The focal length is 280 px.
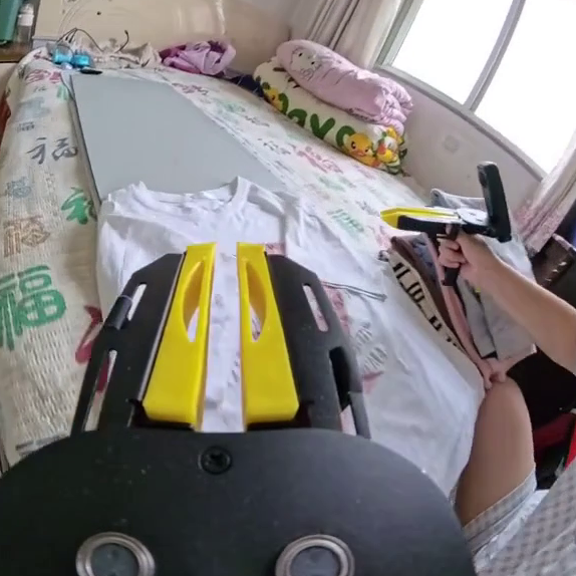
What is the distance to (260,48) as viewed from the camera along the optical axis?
184.4cm

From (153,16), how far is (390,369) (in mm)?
2228

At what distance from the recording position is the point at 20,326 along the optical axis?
215 mm

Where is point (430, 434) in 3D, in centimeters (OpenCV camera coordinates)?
(21.8, 21.8, 37.2)

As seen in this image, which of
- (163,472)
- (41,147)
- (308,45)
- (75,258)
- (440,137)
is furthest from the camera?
(440,137)

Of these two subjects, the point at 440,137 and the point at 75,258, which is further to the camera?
the point at 440,137

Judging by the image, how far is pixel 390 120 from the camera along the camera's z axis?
4.385ft

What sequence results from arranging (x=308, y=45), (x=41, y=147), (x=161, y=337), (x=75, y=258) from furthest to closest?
(x=308, y=45)
(x=41, y=147)
(x=75, y=258)
(x=161, y=337)

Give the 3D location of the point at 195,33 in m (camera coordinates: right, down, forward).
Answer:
(-0.581, -1.825, 1.405)

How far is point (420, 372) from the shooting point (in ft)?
1.49

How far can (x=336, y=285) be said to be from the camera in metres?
0.50

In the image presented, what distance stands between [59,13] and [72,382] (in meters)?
1.99

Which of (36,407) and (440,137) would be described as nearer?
(36,407)

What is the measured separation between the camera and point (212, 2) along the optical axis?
4.287 ft

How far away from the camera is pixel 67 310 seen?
9.96 inches

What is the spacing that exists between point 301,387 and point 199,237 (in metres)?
0.39

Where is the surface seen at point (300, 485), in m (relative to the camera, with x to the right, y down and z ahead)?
(0.004, 0.039, 0.050)

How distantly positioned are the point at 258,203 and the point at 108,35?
1656mm

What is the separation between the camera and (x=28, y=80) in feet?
1.73

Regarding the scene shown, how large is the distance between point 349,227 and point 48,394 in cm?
71.8

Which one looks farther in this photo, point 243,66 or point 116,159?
point 243,66

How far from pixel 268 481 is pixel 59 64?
1.52 m

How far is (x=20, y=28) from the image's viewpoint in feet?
1.85
